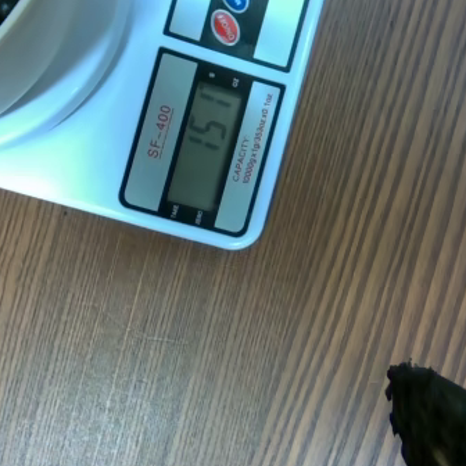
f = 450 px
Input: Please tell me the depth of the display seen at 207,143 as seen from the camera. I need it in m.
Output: 0.188 metres.
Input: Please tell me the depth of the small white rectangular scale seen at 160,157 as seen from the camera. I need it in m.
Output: 0.187 metres.
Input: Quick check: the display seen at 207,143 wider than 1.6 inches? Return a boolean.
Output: False
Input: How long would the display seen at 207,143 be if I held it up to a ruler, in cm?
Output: 5.1 centimetres.
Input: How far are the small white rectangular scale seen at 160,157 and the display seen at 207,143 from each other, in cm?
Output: 2.0 centimetres.
